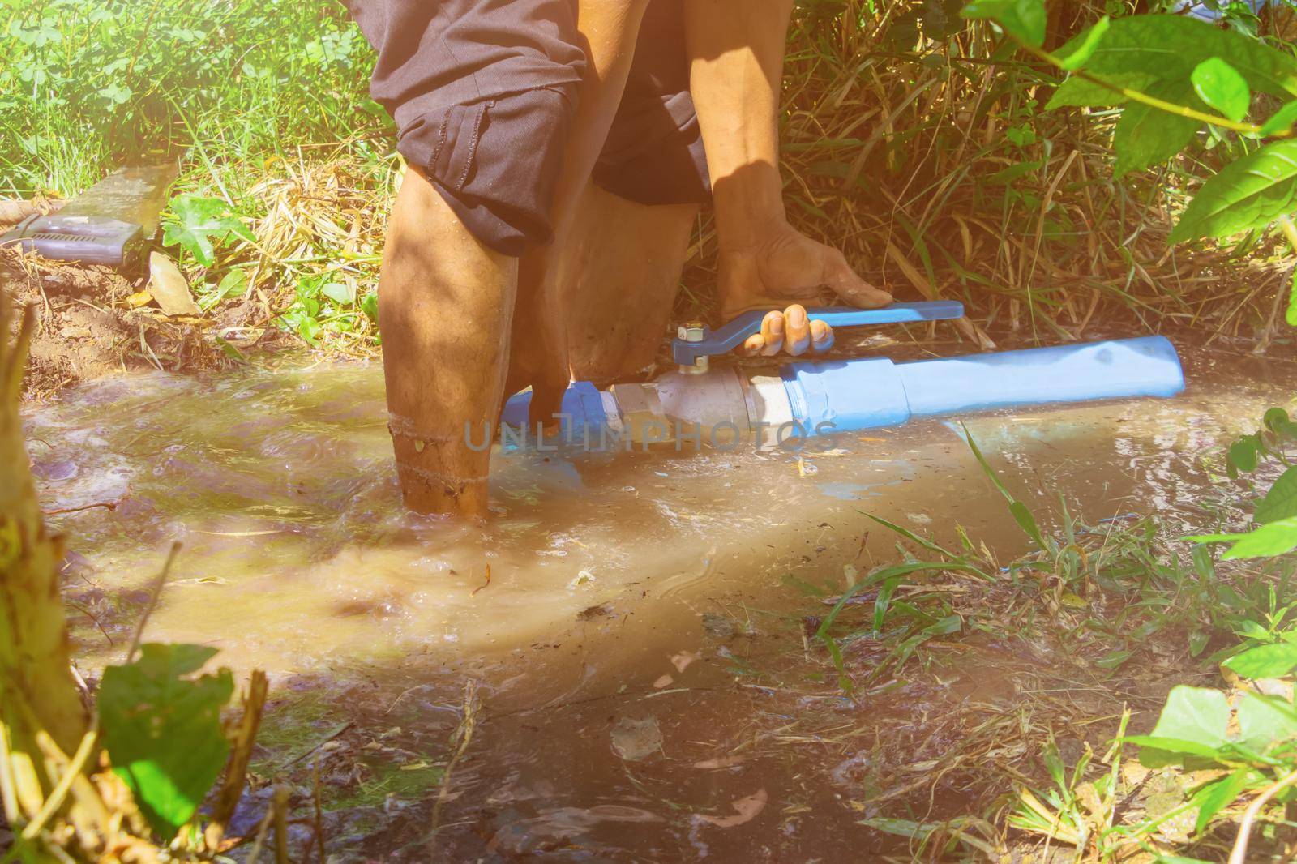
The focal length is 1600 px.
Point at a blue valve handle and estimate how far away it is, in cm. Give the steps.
Pixel: (827, 315)
Edge pixels: (671, 347), (961, 305)
Size in the image = √((961 - 671)² + (347 - 305)²) = 293 px
Physical size ≈ 30.0 cm
Depth = focal length · physical size / size in the image = 1600 · 30.0 / 293 = 163.8 cm
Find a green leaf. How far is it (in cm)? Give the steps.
Pixel: (166, 730)
Edge pixels: (161, 645), (169, 840)
Size in the image = √((169 - 161)² + (840 - 645)²) = 195 px
Physical size ≈ 9.9 cm
Depth = focal length · physical size / size in the image = 1600 · 9.9 / 195 = 81.2 cm
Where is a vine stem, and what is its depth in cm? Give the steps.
Pixel: (1145, 96)
Edge pixels: (1005, 32), (1288, 135)
Size in the image = √((1288 - 1005)² + (135 - 32)²) = 301 px
Physical size ≈ 16.7 cm
Depth = focal length · physical size / size in the image = 1600 · 16.7 / 301 = 88.8 cm
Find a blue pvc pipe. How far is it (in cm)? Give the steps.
Pixel: (977, 382)
Edge pixels: (790, 399), (1179, 363)
Size in the image = √((1179 - 790)² + (399 - 363)²) = 391 px
Physical size ≈ 40.9 cm
Depth = focal length · physical size / size in the image = 1600 · 40.9 / 391 = 167.4 cm
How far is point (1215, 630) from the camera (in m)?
1.14
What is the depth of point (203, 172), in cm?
208.7
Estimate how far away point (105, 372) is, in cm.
173.9
